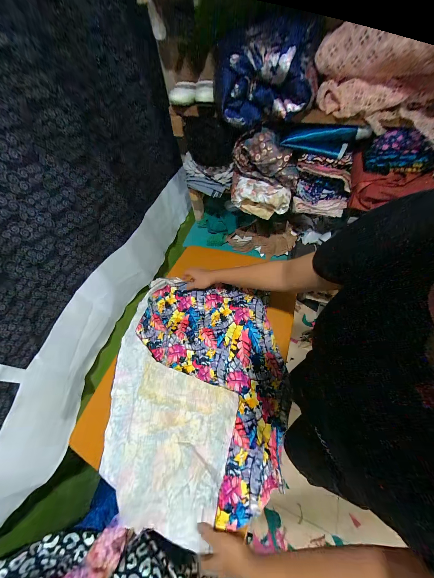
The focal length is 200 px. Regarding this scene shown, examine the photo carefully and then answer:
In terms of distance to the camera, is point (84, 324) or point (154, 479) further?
point (84, 324)

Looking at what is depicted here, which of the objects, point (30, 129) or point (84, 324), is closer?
point (30, 129)

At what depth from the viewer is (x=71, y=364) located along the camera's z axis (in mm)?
625

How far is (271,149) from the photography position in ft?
2.056

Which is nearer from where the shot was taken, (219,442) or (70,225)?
(219,442)

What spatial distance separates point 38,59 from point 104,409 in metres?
0.803

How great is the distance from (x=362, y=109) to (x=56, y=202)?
0.792m

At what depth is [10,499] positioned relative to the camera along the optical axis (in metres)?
0.496

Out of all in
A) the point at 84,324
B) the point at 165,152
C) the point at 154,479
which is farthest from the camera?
the point at 165,152

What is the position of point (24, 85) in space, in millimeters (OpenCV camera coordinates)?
(-347, -367, 359)

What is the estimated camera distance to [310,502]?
3.086 feet

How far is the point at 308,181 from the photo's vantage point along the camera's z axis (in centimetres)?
66.7

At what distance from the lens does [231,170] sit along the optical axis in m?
0.749

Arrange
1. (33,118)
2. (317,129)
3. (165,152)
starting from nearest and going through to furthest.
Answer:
(33,118), (317,129), (165,152)

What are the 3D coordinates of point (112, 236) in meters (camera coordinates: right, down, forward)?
(-0.332, -0.166, 0.634)

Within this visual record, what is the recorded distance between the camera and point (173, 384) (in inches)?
21.26

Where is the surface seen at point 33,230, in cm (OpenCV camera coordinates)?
(-40.9, -13.1, 44.3)

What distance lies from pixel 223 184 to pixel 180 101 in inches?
10.92

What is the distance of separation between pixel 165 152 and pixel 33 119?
47.2cm

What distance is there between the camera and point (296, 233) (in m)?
0.952

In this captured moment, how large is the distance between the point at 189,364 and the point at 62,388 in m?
0.394

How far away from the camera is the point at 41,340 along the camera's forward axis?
49.3 cm

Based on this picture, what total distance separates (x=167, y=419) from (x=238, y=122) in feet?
2.710
